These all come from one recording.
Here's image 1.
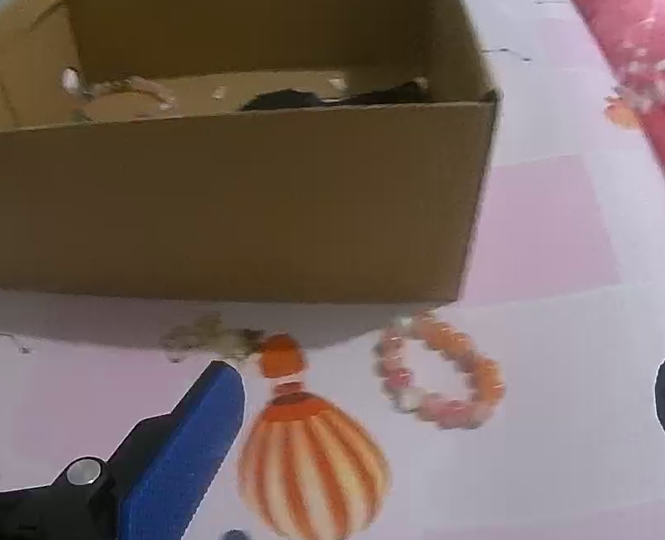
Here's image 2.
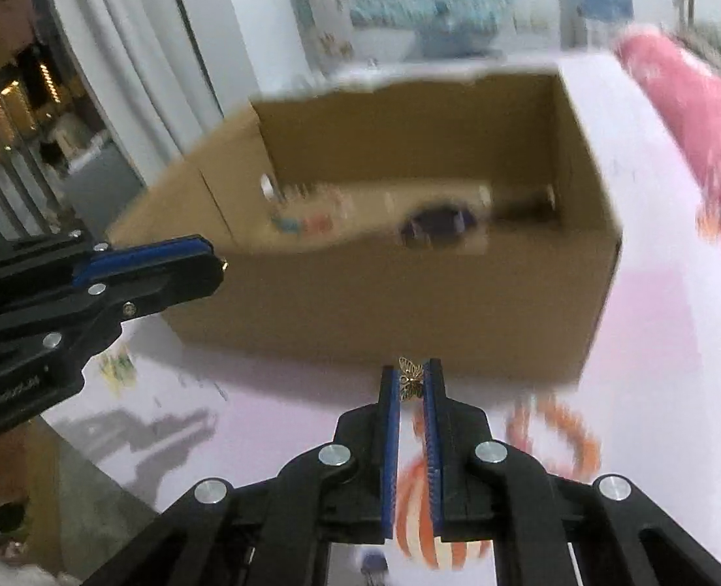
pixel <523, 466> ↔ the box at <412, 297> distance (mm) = 108
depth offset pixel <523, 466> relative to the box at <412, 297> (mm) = -102
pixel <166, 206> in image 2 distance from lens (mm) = 283
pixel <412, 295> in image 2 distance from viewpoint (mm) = 172
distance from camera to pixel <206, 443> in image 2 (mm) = 243
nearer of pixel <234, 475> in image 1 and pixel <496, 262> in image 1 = pixel <234, 475> in image 1
